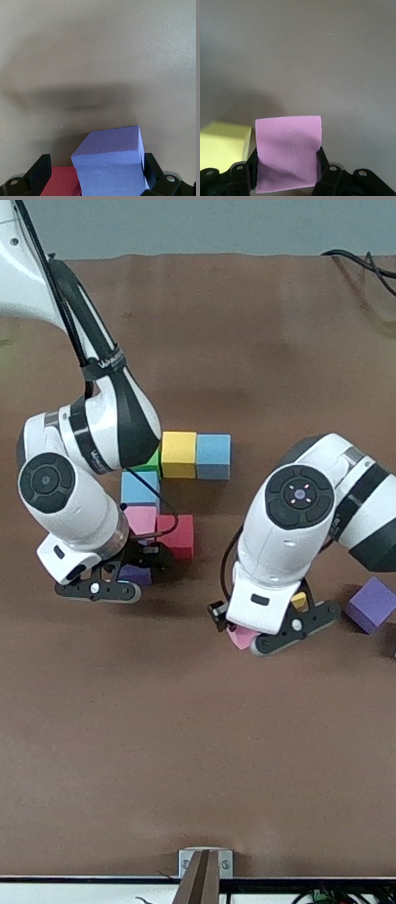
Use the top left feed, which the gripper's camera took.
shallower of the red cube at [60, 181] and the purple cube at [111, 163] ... purple cube
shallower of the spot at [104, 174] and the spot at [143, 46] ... spot at [104, 174]
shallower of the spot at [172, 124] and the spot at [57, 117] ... spot at [172, 124]
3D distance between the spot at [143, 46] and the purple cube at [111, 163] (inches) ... 4.8
